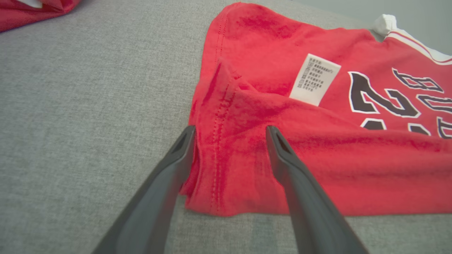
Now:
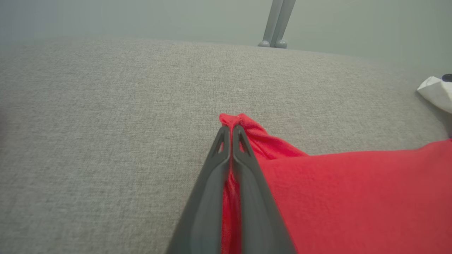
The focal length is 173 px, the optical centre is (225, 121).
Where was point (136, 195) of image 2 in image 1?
[181, 15]
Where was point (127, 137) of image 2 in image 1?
[175, 0]
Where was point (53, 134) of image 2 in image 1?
out of view
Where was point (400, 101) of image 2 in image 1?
[352, 26]
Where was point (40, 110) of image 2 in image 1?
out of view
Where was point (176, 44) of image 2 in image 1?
out of view
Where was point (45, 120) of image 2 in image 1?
out of view
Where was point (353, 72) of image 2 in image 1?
[325, 11]
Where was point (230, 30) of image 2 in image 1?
out of view
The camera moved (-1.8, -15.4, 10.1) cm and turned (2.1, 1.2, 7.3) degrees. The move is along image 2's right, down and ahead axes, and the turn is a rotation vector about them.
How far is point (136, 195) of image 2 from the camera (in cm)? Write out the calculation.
In image 1: (181, 15)
Lens distortion: small
With the camera's turn undone = (181, 15) rotated by (-2.1, -1.2, -7.3) degrees = (166, 29)
Parallax in y = 29 - 195 = -166 px
Pixels from centre = 29 - 121 = -92 px
Depth = (focal length × move down - pixels from centre × move ahead) / parallax = (173 × (-15.4) - (-92) × 10.1) / (-166) = (-2664.2 - (-929.2)) / (-166) = -1735 / (-166) = 10.5 cm
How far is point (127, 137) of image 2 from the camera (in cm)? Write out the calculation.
In image 1: (175, 0)
Lens distortion: small
With the camera's turn undone = (175, 0) rotated by (-2.1, -1.2, -7.3) degrees = (158, 16)
Parallax in y = 16 - 137 = -121 px
Pixels from centre = 16 - 121 = -105 px
Depth = (focal length × move down - pixels from centre × move ahead) / parallax = (173 × (-15.4) - (-105) × 10.1) / (-121) = (-2664.2 - (-1060.5)) / (-121) = -1603.7 / (-121) = 13.3 cm
